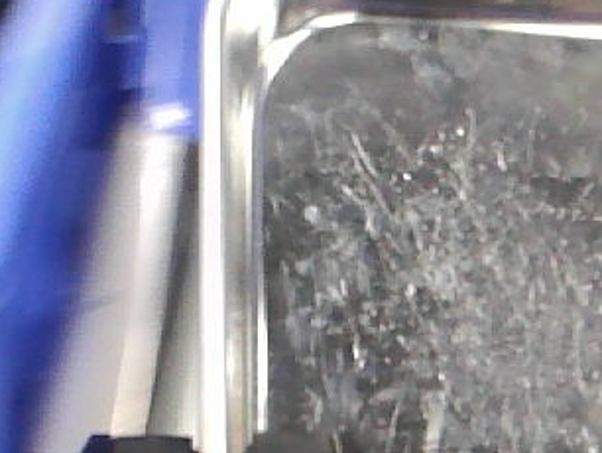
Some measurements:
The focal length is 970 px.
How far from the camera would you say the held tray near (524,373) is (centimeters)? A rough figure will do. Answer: I'd say 16 cm.
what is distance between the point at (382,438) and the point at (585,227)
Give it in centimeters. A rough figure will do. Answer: Around 5 cm.
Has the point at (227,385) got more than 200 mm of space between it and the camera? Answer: no
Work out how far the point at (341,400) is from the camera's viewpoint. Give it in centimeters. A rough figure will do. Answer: It's 15 cm away.
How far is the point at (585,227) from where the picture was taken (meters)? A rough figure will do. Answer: Roughly 0.17 m.
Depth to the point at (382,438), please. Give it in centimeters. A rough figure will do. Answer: Somewhere near 15 cm.
